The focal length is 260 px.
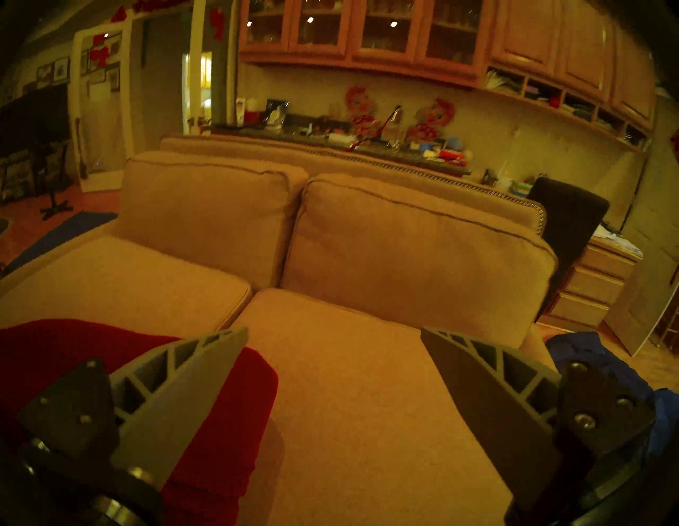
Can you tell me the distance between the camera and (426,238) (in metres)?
0.565

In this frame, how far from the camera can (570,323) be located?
1536 millimetres

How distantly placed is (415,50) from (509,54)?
1.903 ft

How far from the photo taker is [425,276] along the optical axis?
556 millimetres

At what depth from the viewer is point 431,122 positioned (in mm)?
1816

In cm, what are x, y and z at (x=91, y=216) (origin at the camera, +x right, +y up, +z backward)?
(-236.8, 43.0, -213.2)

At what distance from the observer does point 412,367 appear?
452 mm

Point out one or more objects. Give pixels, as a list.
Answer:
- blanket [55, 349]

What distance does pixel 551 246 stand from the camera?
3.888 feet

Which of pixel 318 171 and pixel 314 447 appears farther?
pixel 318 171

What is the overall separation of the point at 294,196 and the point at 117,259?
1.612ft

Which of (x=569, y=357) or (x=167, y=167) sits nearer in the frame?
(x=167, y=167)

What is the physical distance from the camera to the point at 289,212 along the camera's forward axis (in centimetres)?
67.9

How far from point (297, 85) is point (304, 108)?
0.185 m

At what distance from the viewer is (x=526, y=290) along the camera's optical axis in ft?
1.755

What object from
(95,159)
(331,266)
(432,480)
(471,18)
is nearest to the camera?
(432,480)

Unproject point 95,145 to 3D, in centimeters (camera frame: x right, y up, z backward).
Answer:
(-299.4, 143.5, -262.9)

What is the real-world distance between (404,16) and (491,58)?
59.5 centimetres
